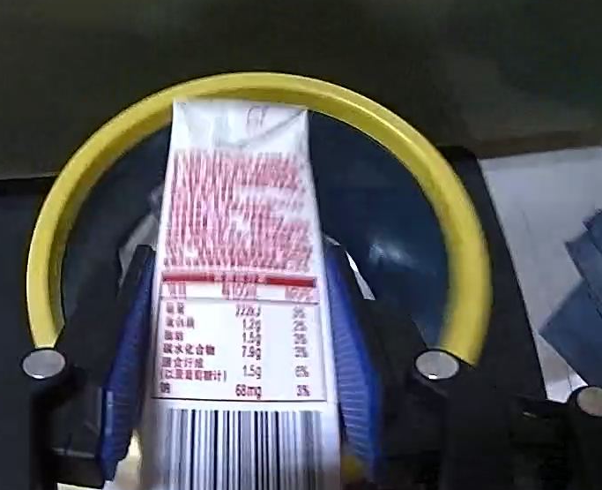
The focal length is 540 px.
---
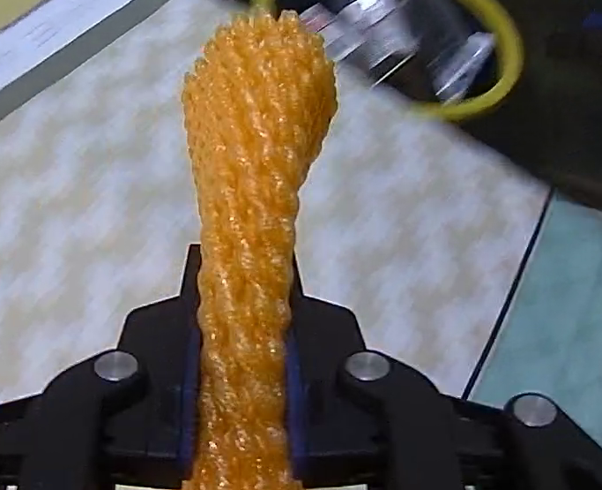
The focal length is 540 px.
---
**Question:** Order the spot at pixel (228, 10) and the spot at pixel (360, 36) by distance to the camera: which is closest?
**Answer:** The spot at pixel (228, 10) is closest.

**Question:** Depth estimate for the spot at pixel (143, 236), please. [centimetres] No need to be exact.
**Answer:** 25 centimetres from the camera.

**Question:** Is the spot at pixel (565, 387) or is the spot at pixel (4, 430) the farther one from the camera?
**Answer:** The spot at pixel (565, 387) is the more distant one.

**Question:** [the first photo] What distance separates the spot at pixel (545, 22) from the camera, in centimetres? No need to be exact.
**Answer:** Close to 74 centimetres.

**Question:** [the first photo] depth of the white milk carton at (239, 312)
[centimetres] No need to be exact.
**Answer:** Around 11 centimetres.

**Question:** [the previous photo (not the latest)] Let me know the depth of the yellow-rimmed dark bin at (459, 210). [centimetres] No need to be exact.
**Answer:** It's roughly 28 centimetres from the lens.

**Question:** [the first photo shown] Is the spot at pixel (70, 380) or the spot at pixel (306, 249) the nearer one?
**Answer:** The spot at pixel (70, 380) is nearer.

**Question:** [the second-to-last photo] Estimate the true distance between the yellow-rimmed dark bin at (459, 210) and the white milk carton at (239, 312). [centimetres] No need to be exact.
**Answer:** Somewhere around 20 centimetres.

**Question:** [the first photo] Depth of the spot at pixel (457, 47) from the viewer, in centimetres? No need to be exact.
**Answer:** Close to 77 centimetres.

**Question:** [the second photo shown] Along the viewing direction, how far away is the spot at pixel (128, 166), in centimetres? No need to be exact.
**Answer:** The spot at pixel (128, 166) sits about 26 centimetres away.

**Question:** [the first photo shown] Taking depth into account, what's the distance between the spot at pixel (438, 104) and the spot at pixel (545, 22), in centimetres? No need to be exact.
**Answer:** Estimated: 24 centimetres.

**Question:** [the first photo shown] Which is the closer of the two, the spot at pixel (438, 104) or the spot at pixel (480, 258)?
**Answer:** The spot at pixel (480, 258), by the look of it.

